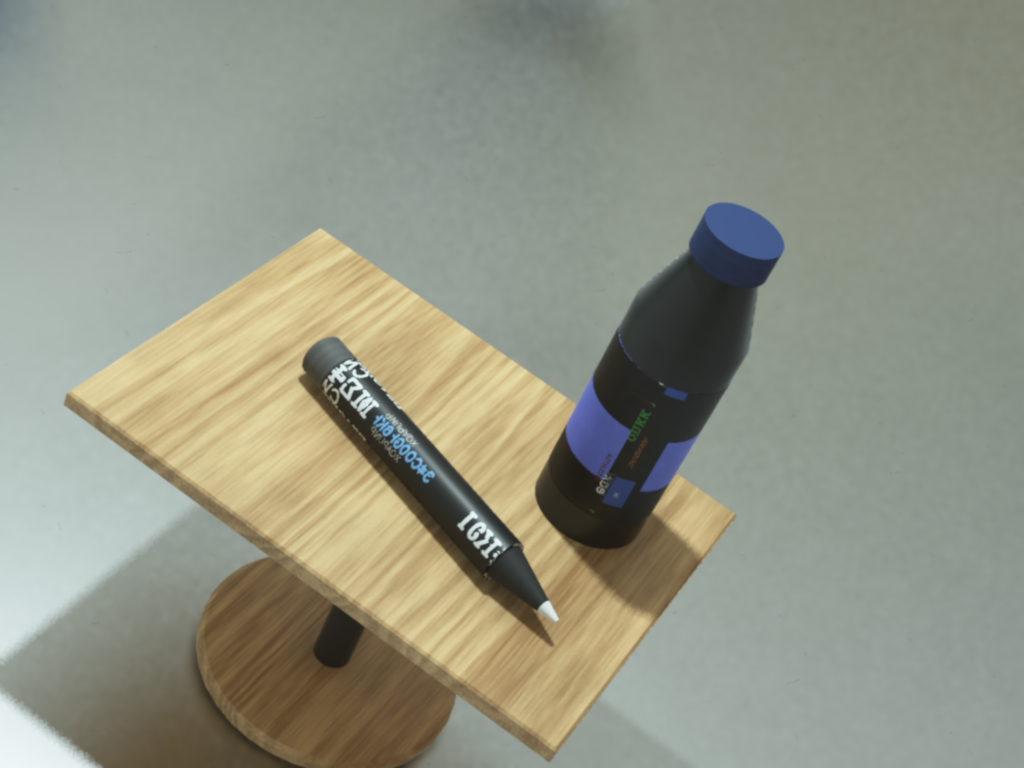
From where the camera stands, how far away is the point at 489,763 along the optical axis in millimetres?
744

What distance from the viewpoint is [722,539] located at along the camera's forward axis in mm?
906

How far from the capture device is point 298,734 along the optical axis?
70.9 centimetres

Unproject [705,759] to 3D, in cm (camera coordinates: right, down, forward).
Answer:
(8.7, 16.9, 79.0)

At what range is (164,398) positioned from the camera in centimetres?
64.3

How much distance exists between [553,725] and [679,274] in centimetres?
16.1

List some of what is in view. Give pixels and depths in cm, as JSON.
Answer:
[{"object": "marker", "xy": [424, 471], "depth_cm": 64.2}]

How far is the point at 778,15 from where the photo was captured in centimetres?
140.3

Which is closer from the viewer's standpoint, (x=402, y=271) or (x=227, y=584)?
(x=227, y=584)

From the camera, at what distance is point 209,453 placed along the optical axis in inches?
24.86

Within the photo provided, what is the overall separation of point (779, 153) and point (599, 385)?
63.9 centimetres

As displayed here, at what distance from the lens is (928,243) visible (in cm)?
121.8

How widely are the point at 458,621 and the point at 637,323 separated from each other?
12.2 cm

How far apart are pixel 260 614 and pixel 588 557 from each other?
0.535 feet

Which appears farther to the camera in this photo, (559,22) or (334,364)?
(559,22)

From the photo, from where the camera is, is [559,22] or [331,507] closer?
[331,507]

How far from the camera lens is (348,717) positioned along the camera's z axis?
724mm

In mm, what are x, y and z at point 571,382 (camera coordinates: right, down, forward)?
(32, -1, 956)
